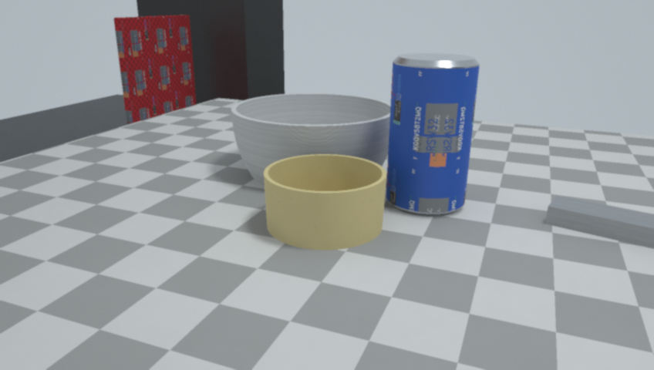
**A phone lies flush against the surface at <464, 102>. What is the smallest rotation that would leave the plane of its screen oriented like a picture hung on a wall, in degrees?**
0

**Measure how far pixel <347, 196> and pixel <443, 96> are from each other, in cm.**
10.7

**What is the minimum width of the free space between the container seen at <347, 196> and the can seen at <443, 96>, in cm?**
1.8

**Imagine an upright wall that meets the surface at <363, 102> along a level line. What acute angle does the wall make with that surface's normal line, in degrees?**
89

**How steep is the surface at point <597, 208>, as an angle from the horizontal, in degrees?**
0

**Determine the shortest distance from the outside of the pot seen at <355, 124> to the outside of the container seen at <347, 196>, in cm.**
1.0

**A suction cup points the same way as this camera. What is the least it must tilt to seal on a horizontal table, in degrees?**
70

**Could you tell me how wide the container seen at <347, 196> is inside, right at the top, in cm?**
8.5

